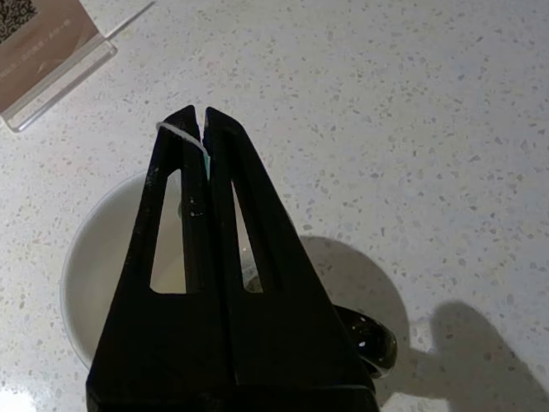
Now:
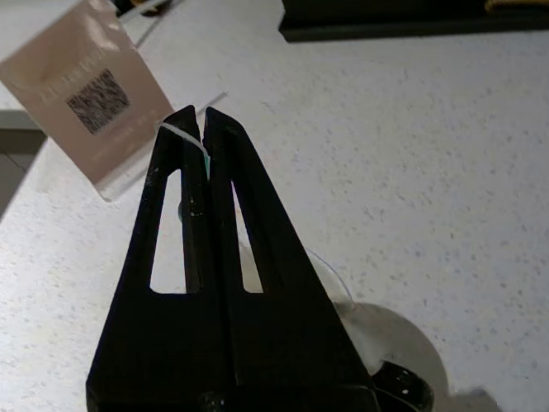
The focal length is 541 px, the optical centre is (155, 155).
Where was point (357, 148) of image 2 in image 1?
[305, 57]
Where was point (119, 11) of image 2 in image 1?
out of view
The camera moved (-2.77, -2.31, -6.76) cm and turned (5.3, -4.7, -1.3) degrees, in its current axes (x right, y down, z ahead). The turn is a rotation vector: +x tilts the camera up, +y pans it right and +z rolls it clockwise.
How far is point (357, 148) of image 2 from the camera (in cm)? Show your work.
In image 1: (305, 57)
Lens distortion: small
Corrected for the turn = (305, 57) rotated by (-5.3, 4.7, 1.3) degrees = (354, 110)
Parallax in y = 110 - 148 = -38 px
Pixels from centre = 110 - 155 = -45 px
Depth = (focal length · move down - pixels from centre · move ahead) / parallax = (541 · (-2.31) - (-45) · (-6.76)) / (-38) = (-1249.71 - 304.2) / (-38) = -1553.91 / (-38) = 40.9 cm
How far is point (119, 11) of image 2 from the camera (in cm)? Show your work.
In image 1: out of view, so can't triangulate
Estimated depth ≈ 64.7 cm
